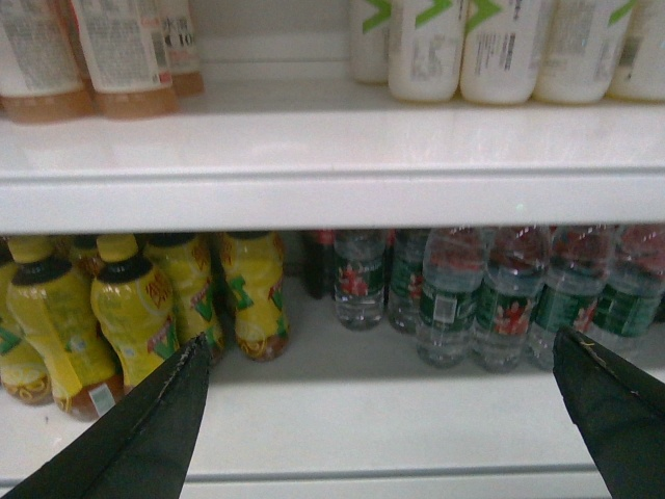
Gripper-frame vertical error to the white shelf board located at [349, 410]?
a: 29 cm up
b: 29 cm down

b: 29 cm down

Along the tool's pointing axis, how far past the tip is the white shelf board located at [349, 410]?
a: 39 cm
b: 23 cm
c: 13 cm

b: 23 cm

